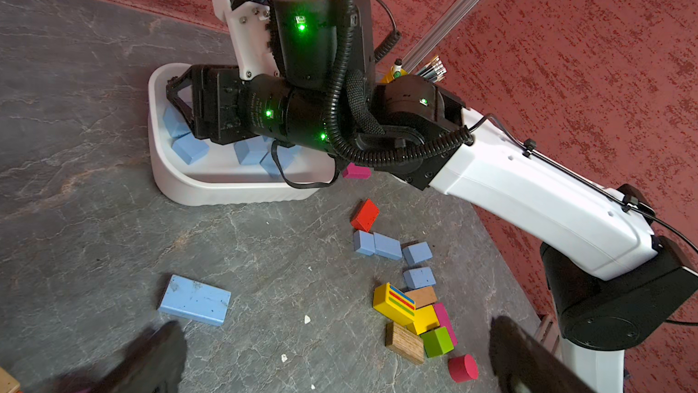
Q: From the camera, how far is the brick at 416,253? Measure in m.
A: Its depth is about 0.547 m.
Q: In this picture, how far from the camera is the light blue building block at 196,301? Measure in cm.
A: Depth: 29.8 cm.
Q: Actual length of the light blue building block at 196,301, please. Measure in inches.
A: I'd say 2.3 in.
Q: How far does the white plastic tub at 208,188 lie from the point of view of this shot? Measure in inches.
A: I'd estimate 12.3 in.
